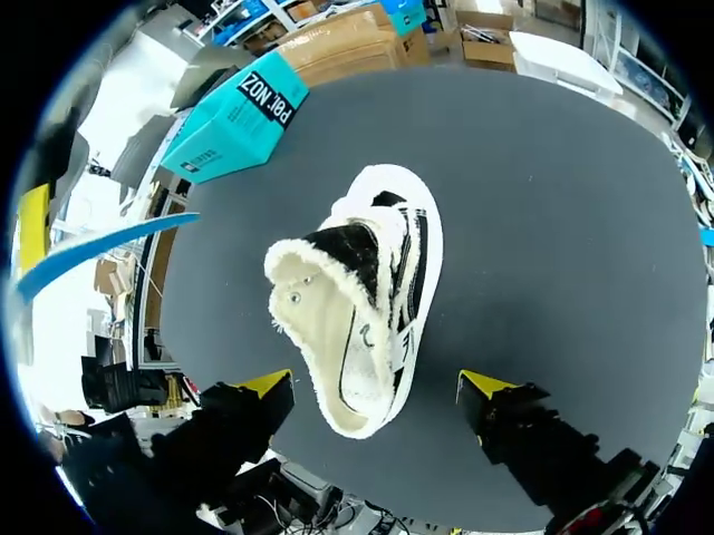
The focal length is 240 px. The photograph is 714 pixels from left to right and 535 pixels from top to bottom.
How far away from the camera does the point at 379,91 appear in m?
0.31

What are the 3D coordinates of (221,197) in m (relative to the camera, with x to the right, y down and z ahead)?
(-0.324, -0.186, 0.404)

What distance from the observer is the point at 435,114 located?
0.26m

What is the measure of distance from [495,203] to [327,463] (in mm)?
361

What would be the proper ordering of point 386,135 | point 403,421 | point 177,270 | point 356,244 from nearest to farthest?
1. point 356,244
2. point 403,421
3. point 386,135
4. point 177,270

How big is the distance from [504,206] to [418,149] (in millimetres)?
128

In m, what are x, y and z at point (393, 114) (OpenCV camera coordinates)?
(0.032, -0.255, 0.284)

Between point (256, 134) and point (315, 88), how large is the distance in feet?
0.67

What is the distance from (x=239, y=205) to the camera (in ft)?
1.20

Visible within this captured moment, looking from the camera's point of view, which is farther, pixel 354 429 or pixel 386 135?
pixel 386 135

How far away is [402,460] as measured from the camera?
0.20m

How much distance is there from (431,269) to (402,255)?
0.03 metres

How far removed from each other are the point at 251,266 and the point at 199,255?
0.20 m

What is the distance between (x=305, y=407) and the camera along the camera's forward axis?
0.25 metres

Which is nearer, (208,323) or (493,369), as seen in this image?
(493,369)

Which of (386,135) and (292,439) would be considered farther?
(386,135)

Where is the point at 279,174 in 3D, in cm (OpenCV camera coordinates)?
(-15.4, -18.3, 33.9)

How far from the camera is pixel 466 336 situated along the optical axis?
20.4cm

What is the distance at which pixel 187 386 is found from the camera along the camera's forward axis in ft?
4.59

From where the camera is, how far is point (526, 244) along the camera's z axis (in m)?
0.20

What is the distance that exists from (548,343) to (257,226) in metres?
0.41

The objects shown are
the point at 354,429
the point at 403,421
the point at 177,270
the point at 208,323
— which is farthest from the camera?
the point at 177,270

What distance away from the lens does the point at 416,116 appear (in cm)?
26.9
